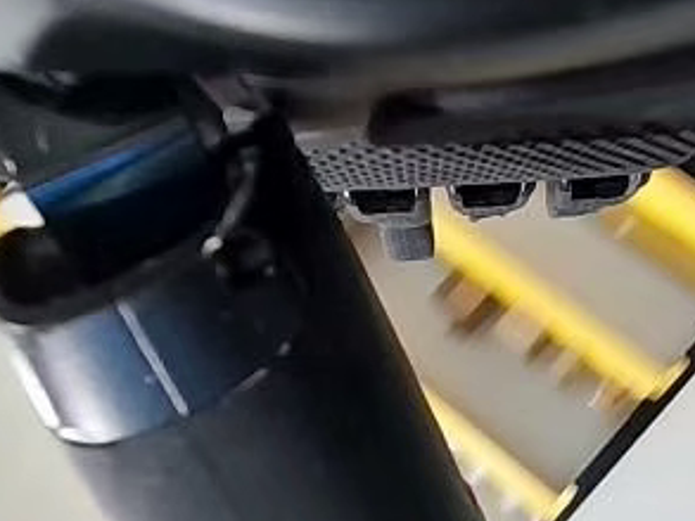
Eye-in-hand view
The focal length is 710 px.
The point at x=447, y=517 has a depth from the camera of 6.5cm.
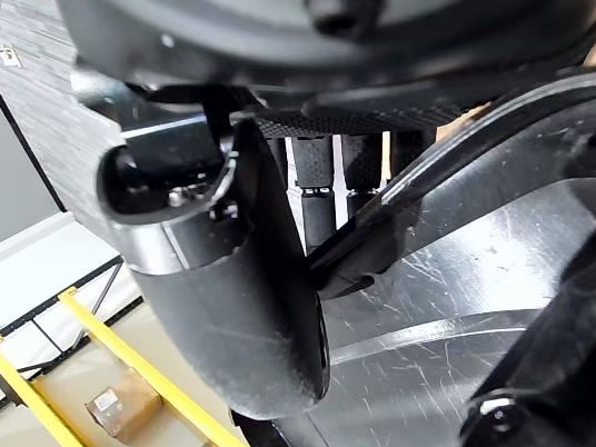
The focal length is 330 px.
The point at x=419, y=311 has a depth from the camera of 10.2cm.
